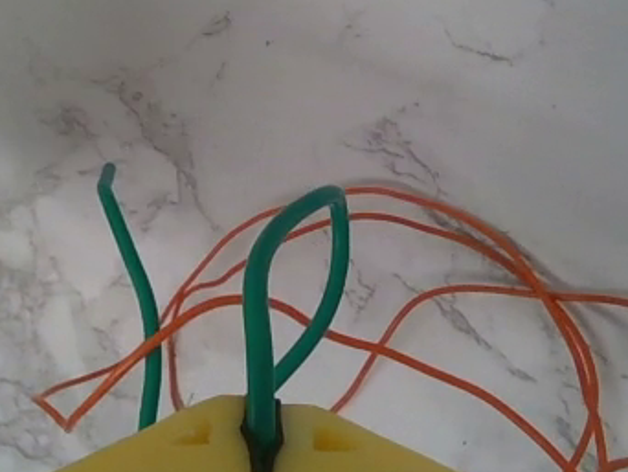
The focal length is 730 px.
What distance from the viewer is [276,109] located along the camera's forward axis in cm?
24.6

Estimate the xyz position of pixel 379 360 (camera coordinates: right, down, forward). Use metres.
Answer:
(0.018, 0.035, 0.214)

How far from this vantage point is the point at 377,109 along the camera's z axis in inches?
8.91

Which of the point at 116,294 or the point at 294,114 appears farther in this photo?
the point at 116,294

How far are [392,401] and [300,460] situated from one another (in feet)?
0.451

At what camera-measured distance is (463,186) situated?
0.209 meters

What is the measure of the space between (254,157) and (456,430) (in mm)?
108

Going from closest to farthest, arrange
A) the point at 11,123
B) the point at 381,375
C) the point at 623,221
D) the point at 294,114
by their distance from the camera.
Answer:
the point at 623,221, the point at 381,375, the point at 294,114, the point at 11,123

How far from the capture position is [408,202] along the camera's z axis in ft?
0.711

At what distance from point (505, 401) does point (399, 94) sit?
9.3 centimetres

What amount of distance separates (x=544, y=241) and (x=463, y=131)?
3.9cm

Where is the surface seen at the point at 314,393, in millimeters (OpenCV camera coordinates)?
(0, 47, 223)

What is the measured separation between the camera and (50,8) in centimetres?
31.9

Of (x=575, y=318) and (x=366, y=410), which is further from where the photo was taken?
(x=366, y=410)

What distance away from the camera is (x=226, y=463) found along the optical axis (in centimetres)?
7.5

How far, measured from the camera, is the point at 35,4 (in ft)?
1.069

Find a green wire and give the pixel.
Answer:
(257, 305)

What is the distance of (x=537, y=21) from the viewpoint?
0.205 m
